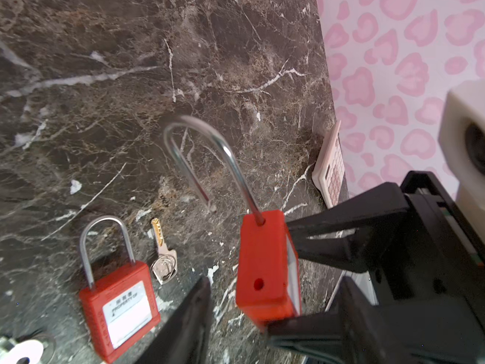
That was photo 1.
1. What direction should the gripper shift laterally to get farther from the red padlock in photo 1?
right
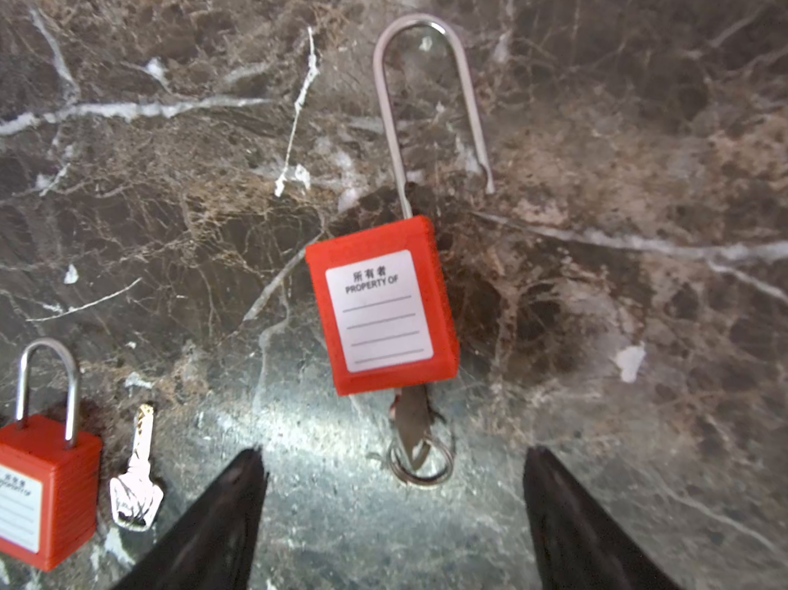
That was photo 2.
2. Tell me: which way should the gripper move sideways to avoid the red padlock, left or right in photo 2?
right
